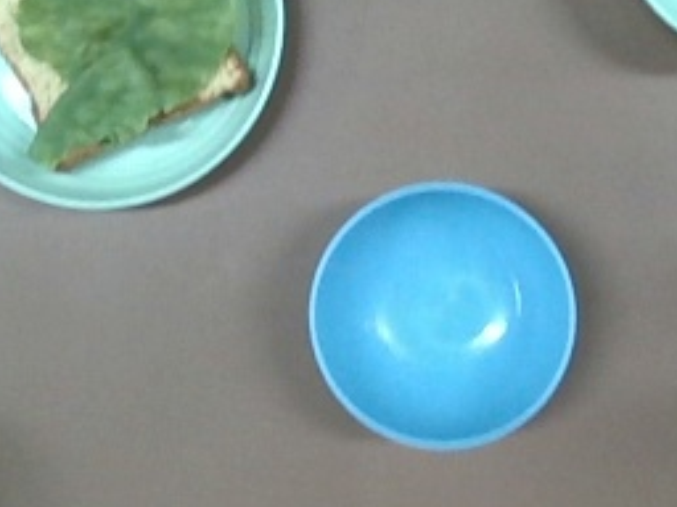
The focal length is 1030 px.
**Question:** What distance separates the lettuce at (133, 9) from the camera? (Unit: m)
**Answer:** 0.529 m

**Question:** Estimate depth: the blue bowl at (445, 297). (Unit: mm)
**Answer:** 567 mm

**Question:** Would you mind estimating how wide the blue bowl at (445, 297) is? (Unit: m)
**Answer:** 0.135 m

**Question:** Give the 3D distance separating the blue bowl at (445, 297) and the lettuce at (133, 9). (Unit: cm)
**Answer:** 22.3 cm

